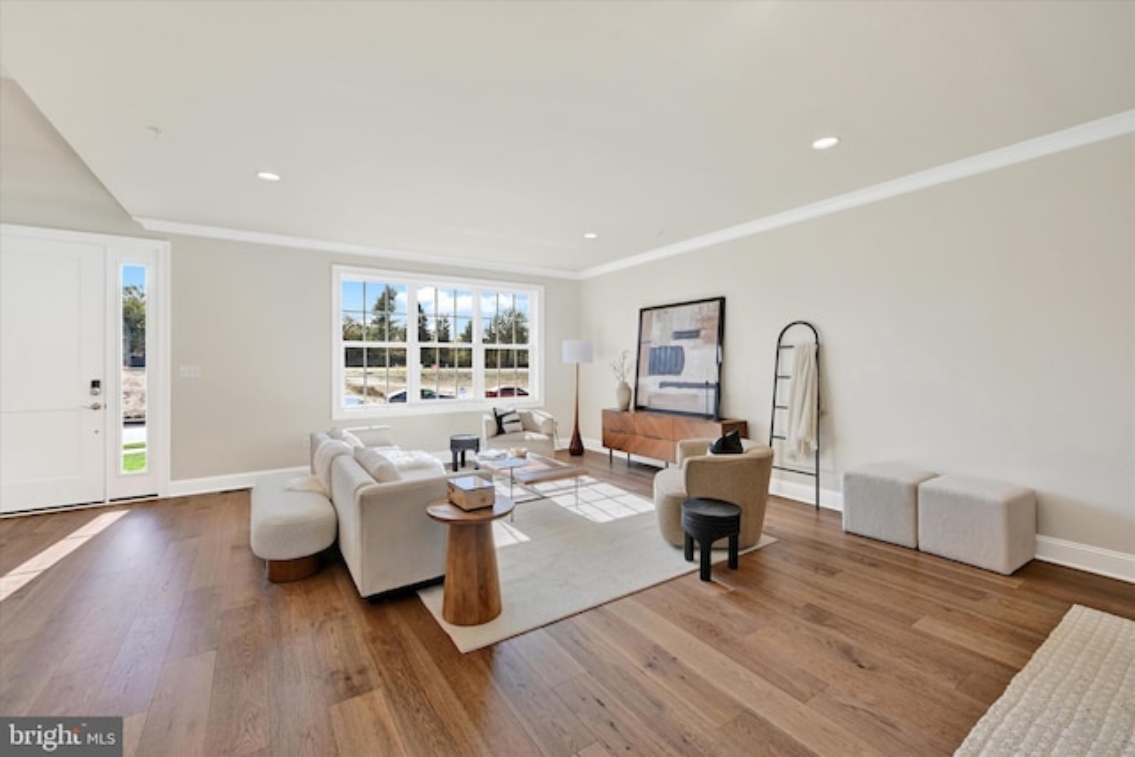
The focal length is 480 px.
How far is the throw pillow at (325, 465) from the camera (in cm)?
360.5
